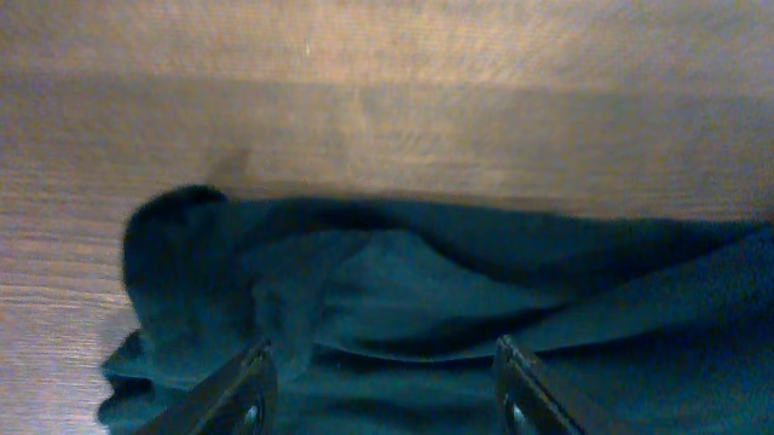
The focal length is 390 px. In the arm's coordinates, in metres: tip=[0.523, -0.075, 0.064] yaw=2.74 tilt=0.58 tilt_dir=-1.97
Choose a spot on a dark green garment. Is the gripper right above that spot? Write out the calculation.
Dark green garment: pixel (382, 285)
Spot straight below the gripper: (384, 320)
Offset right in the picture ~ -0.001 m
Offset up in the picture ~ 0.015 m
Picture right, in the arm's axes = (cos(yaw), sin(yaw)) = (cos(2.74), sin(2.74)) = (-0.920, 0.391)
Picture up, in the arm's axes = (-sin(yaw), cos(yaw)) = (-0.391, -0.920)
Move = offset right * picture right + offset up * picture up = -0.001 * (-0.920, 0.391) + 0.015 * (-0.391, -0.920) = (-0.005, -0.014) m
Goal = tip + move = (0.523, -0.075) + (-0.005, -0.014) = (0.518, -0.089) m
Length of the move = sqrt((-0.005)**2 + (-0.014)**2) = 0.015 m
Lined up (within 0.02 m)? 0.015 < 0.02, so yes
